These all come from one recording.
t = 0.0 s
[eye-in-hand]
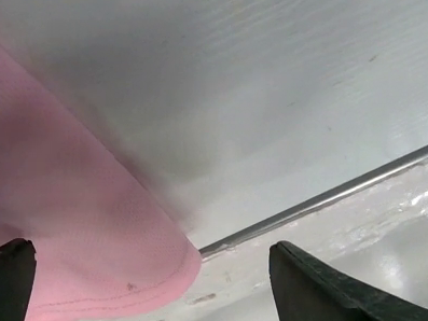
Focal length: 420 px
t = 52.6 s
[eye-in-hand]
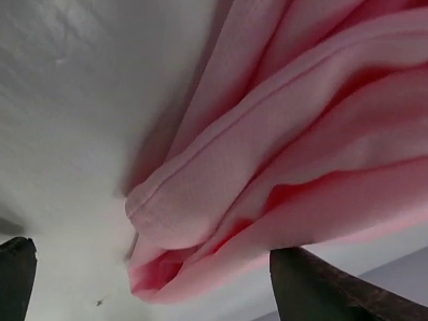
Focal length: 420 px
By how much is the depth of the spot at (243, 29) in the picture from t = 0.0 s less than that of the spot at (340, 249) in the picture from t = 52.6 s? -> 0.303 m
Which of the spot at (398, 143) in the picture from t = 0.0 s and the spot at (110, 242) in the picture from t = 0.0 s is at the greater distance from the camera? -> The spot at (398, 143) in the picture from t = 0.0 s
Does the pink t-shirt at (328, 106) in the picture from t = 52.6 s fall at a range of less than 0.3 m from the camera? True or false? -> True
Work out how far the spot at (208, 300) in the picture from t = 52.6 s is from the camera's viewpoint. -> ~0.406 m
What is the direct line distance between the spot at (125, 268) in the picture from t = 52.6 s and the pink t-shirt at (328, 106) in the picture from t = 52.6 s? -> ~0.148 m
